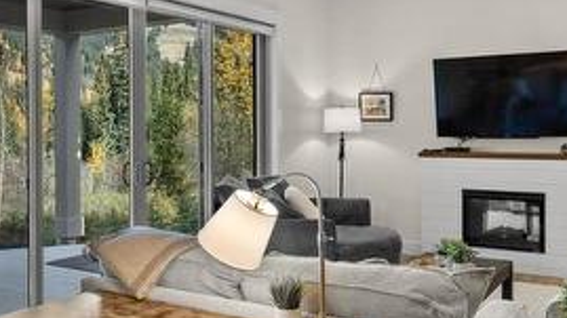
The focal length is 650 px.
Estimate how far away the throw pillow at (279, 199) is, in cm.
421.5
